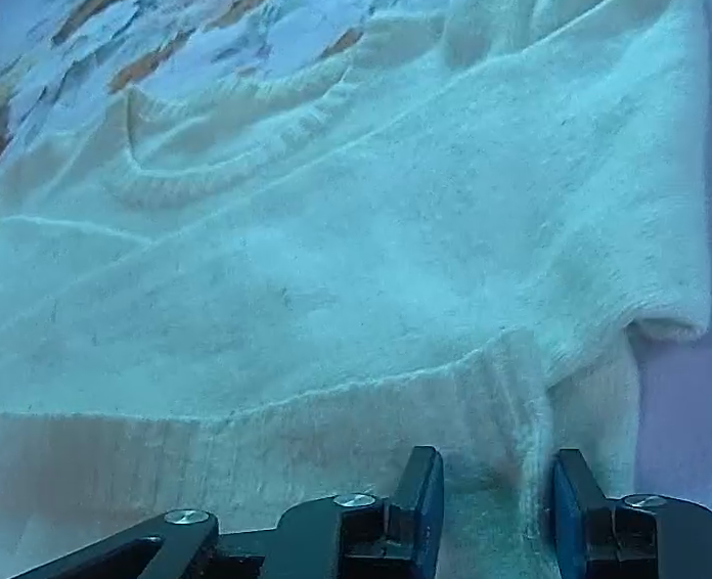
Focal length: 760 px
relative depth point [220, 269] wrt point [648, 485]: 12.1 centimeters.
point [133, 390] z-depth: 24.7 centimeters.
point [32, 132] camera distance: 49.3 centimeters.
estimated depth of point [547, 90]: 24.4 centimeters.
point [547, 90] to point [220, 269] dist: 12.9 centimeters.
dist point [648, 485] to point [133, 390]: 16.8 centimeters.
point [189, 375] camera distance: 23.8 centimeters.
